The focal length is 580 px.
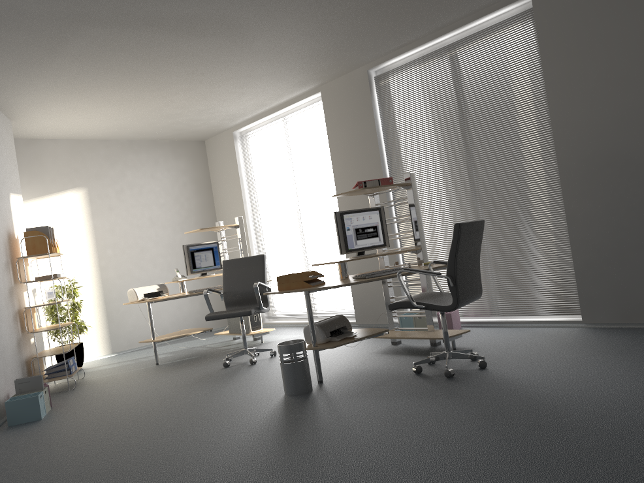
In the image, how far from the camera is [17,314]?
5711 millimetres

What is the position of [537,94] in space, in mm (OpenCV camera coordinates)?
(1928, -1316, 5169)

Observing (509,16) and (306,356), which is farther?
(509,16)

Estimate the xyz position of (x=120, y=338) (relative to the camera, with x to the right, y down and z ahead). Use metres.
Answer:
(-2.78, 1.34, 8.00)

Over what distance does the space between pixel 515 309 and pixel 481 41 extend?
2.58 meters

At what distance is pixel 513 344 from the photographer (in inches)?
187

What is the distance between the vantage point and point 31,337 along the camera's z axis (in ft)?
19.9

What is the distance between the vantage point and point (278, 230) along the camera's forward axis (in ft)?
26.8

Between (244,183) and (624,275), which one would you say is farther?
(244,183)

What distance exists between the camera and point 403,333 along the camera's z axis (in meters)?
5.28

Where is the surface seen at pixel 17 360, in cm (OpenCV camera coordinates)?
(-287, 113, 547)

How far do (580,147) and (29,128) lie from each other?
6.16 meters

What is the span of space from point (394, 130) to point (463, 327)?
2267 mm

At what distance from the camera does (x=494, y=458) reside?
2.51m

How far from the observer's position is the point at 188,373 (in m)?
5.70

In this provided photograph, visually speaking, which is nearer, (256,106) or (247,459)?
(247,459)

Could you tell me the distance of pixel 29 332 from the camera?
18.7 ft

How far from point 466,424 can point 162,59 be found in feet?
13.9

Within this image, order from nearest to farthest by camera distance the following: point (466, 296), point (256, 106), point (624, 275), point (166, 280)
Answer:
point (466, 296) < point (624, 275) < point (256, 106) < point (166, 280)

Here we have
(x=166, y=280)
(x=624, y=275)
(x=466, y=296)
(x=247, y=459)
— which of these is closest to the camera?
(x=247, y=459)

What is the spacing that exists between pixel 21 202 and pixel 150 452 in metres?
4.35

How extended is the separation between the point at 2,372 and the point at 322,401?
2.94 m

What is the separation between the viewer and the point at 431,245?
245 inches
